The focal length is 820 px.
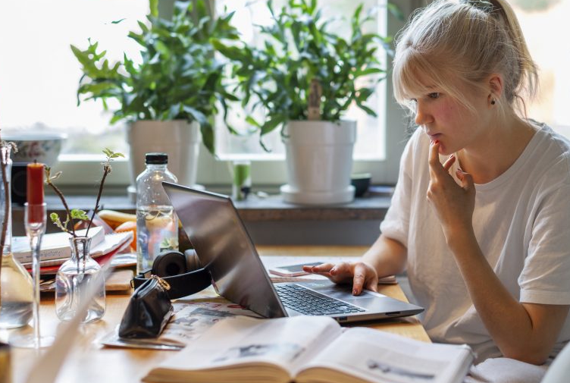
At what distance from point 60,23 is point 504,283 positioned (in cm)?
173

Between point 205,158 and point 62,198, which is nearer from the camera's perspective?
point 62,198

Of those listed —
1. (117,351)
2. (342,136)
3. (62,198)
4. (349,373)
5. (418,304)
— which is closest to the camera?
(349,373)

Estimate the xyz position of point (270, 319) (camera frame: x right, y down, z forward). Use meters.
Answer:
(-0.02, 0.19, 1.23)

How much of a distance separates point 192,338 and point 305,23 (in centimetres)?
138

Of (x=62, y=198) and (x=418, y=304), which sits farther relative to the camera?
(x=418, y=304)

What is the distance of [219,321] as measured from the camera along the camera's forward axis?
1.25 m

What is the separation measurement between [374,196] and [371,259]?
923 mm

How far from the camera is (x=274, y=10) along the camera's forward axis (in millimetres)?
2578

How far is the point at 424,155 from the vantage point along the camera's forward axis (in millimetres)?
1800

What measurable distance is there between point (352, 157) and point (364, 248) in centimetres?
58

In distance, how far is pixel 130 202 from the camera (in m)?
2.49

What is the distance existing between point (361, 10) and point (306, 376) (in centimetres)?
169

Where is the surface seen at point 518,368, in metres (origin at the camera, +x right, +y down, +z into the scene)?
(0.40, 0.30, 1.40)

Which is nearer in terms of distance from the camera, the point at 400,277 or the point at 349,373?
the point at 349,373

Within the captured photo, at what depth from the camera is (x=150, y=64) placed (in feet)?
7.83

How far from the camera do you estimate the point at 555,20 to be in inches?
105

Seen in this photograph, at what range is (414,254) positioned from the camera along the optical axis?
1761 millimetres

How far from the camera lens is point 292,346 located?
1065 millimetres

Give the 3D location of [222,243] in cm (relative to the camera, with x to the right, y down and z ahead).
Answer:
(-10, 9, 136)

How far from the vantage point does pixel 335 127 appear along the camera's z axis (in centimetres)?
240

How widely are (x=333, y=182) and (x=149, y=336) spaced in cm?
129

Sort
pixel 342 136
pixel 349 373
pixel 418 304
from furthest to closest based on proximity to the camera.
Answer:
pixel 342 136 → pixel 418 304 → pixel 349 373
